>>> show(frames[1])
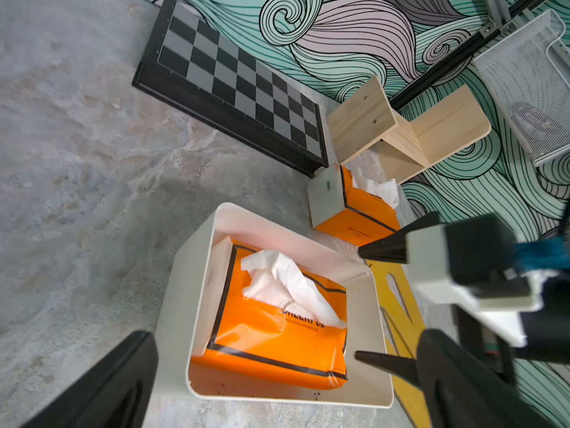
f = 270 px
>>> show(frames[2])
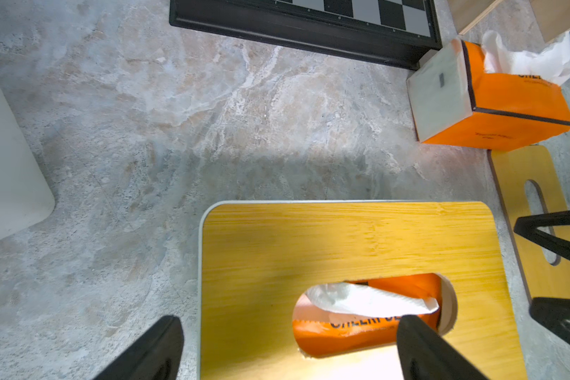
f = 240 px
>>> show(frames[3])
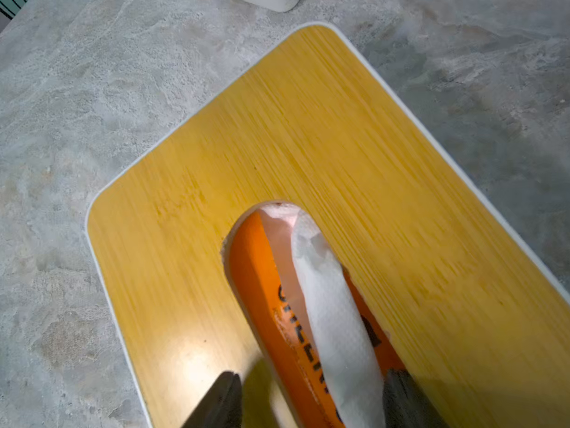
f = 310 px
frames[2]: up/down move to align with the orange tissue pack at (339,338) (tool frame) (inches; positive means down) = 2
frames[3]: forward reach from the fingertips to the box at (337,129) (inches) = 2
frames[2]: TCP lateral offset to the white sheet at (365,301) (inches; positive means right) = 2
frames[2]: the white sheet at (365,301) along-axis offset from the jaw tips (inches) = 2
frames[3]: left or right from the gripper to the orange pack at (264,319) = left
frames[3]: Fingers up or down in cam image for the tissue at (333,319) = up
